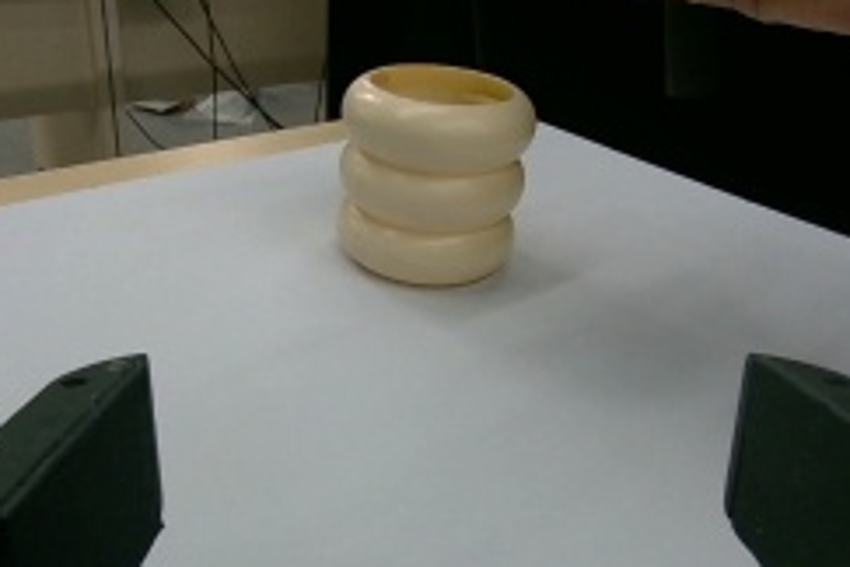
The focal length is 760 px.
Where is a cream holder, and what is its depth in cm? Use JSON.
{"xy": [438, 120], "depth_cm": 36.5}
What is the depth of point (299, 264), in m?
0.43
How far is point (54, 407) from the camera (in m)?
0.08
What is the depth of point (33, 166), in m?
2.17
